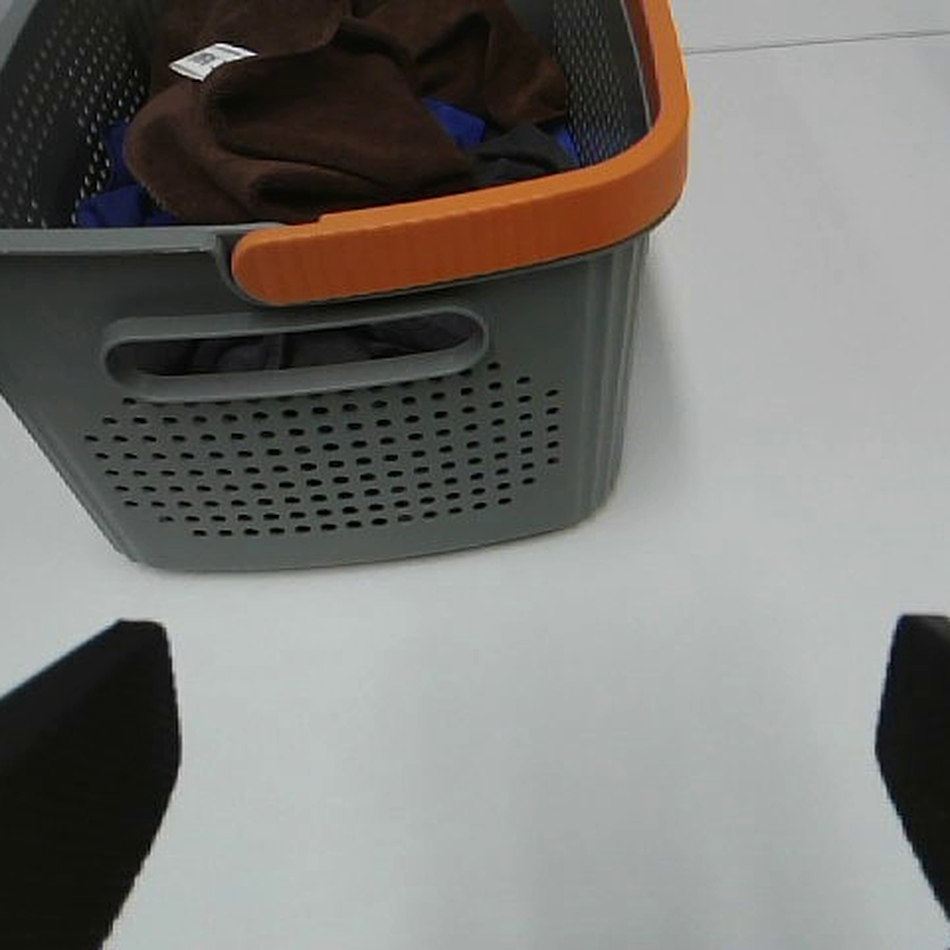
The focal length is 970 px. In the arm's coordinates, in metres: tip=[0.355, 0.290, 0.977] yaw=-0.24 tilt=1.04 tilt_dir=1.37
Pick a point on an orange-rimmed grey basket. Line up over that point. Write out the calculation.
Orange-rimmed grey basket: at (357, 456)
Spot straight below the gripper: below the picture
Offset right in the picture ≈ -0.069 m
Offset up in the picture ≈ 0.167 m
Picture right, in the arm's axes = (cos(yaw), sin(yaw)) = (cos(-0.24), sin(-0.24)) = (0.971, -0.238)
Picture up, in the arm's axes = (-sin(yaw), cos(yaw)) = (0.238, 0.971)
Move = offset right × picture right + offset up × picture up = -0.069 × (0.971, -0.238) + 0.167 × (0.238, 0.971) = (-0.027, 0.179) m
Target = tip + move = (0.355, 0.290) + (-0.027, 0.179) = (0.328, 0.469) m
Length of the move = √((-0.027)² + 0.179²) = 0.181 m
Lined up before moving (within 0.02 m)? 0.181 ≥ 0.02, so no
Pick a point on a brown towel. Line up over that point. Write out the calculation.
Brown towel: at (317, 119)
Spot straight below the gripper: below the picture
Offset right in the picture ≈ -0.094 m
Offset up in the picture ≈ 0.315 m
Picture right, in the arm's axes = (cos(yaw), sin(yaw)) = (cos(-0.24), sin(-0.24)) = (0.971, -0.238)
Picture up, in the arm's axes = (-sin(yaw), cos(yaw)) = (0.238, 0.971)
Move = offset right × picture right + offset up × picture up = -0.094 × (0.971, -0.238) + 0.315 × (0.238, 0.971) = (-0.016, 0.328) m
Target = tip + move = (0.355, 0.290) + (-0.016, 0.328) = (0.339, 0.618) m
Length of the move = √((-0.016)² + 0.328²) = 0.328 m
Lined up before moving (within 0.02 m)? 0.328 ≥ 0.02, so no
